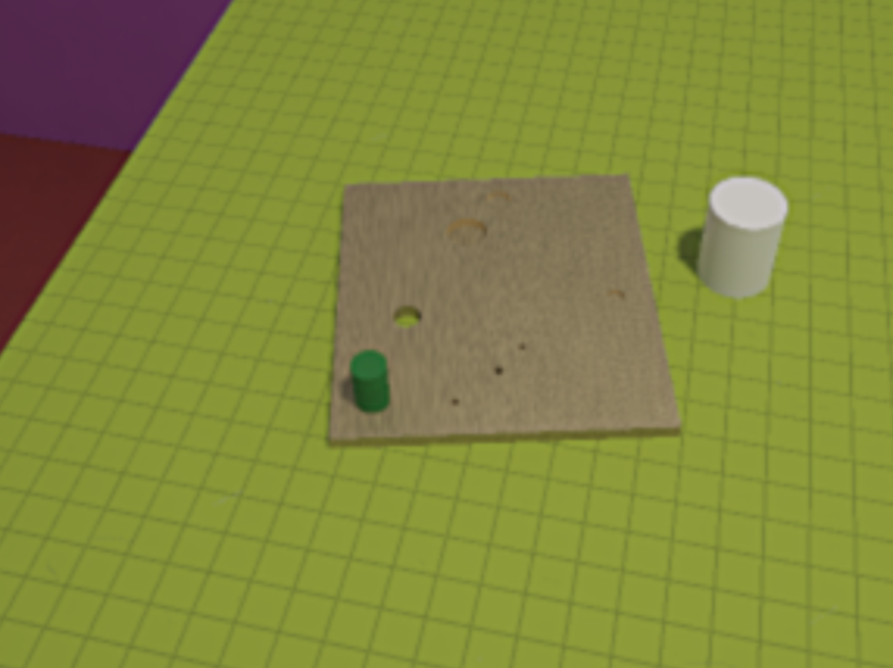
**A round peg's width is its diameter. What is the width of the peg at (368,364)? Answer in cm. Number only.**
2.0

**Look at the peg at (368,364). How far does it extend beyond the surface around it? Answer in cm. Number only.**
3.0

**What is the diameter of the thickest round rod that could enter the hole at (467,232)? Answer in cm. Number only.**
2.6

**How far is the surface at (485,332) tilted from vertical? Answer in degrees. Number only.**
90

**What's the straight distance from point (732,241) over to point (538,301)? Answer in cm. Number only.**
11.6

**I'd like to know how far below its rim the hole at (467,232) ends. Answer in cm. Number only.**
0.7

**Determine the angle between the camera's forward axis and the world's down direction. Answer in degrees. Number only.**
40

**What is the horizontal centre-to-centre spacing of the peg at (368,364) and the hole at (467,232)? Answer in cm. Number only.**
13.9

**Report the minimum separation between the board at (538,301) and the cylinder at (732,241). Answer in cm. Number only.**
3.2

